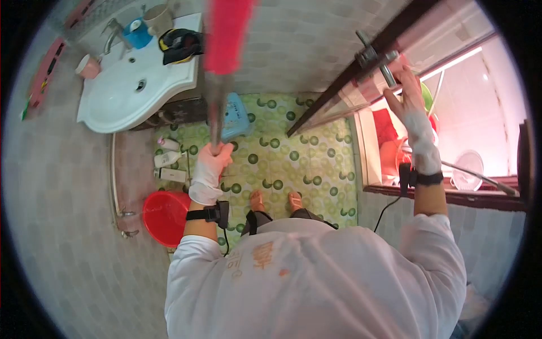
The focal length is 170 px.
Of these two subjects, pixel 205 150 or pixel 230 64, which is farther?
pixel 230 64

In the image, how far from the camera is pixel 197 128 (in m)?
1.216

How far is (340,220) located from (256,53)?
4.395ft

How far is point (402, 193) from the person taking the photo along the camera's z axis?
0.969ft

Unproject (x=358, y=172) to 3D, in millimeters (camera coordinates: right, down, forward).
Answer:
(741, 66, 1268)

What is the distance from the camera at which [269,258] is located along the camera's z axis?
0.717 feet

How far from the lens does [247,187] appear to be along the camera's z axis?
1241 millimetres

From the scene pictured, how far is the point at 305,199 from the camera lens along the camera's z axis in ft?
4.171

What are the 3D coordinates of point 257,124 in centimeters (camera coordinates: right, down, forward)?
(-6.6, -29.2, 123.8)

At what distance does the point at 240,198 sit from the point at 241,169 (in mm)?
214

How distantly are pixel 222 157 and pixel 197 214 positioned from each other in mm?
145

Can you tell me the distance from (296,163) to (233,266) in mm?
1090

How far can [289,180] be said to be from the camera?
127.1cm

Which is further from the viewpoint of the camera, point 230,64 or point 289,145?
point 289,145

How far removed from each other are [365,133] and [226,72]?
1127mm

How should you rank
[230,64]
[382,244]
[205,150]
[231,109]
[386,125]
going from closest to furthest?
[382,244]
[205,150]
[230,64]
[231,109]
[386,125]

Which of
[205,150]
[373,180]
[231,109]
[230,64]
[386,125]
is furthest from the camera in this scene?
[386,125]

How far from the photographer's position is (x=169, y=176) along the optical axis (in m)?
1.196

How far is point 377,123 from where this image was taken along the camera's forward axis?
152.9 cm

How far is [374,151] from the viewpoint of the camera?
1.214 metres

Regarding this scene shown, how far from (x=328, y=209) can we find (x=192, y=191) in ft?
3.751

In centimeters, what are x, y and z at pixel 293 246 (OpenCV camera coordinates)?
(4.0, 12.1, 23.5)

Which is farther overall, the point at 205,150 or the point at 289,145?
the point at 289,145
